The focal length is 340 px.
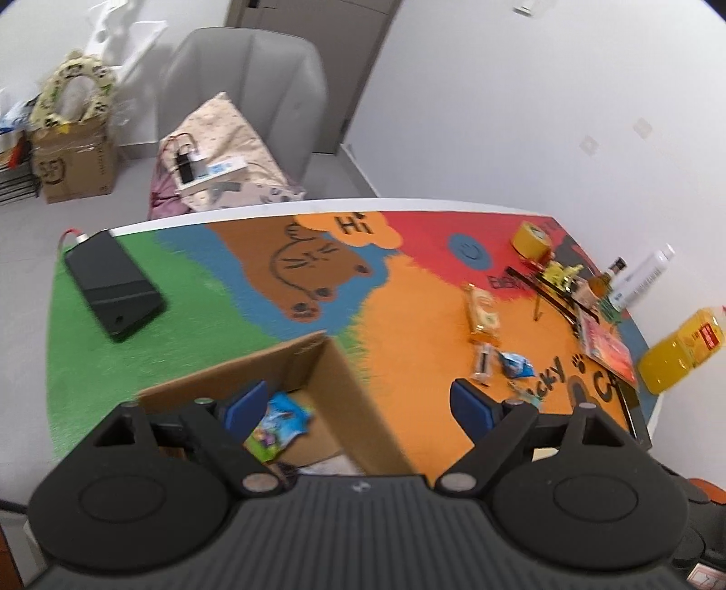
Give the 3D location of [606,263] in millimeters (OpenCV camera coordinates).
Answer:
(743, -123, 809)

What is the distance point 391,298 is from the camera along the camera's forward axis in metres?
0.44

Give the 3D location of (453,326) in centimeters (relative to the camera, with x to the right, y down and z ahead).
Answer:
(13.1, 3.0, 45.2)

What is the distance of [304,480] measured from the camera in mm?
61

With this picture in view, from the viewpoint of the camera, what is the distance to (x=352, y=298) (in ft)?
1.38

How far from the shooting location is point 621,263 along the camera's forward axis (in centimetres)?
52.9

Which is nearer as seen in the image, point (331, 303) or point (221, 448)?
point (221, 448)

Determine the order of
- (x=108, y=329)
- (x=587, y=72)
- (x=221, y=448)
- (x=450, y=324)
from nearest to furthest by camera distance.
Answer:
(x=221, y=448) → (x=108, y=329) → (x=450, y=324) → (x=587, y=72)

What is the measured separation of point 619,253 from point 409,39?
142.3 centimetres

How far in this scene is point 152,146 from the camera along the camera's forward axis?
1.47 metres

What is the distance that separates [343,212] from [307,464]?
0.38m

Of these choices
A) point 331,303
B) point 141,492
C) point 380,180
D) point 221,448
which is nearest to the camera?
point 141,492

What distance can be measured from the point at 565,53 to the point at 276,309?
119.8 cm

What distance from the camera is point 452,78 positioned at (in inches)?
46.66

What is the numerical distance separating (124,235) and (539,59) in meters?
1.29

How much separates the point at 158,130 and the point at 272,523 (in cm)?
94.9

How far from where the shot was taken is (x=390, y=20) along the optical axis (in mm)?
1388

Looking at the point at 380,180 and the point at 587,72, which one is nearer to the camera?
the point at 587,72

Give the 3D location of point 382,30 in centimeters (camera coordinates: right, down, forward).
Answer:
(13.3, -153.5, 143.5)

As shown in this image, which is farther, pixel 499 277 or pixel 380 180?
pixel 380 180

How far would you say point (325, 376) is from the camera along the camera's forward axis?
279mm

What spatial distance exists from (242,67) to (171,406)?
0.92m

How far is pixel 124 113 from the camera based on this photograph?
1066 millimetres
